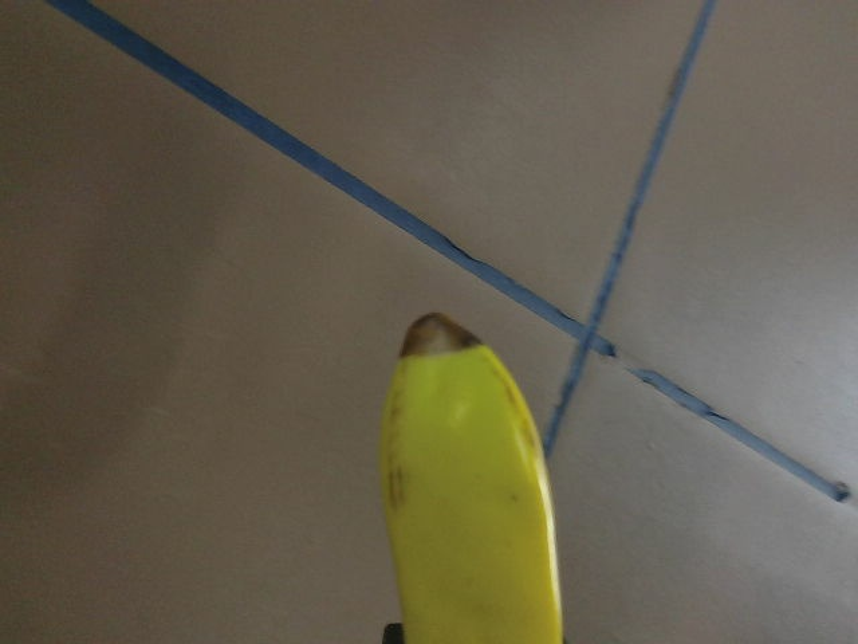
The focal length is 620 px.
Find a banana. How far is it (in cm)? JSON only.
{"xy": [469, 513], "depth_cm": 11.7}
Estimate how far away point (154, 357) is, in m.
0.296
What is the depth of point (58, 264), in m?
0.273
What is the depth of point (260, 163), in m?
0.312
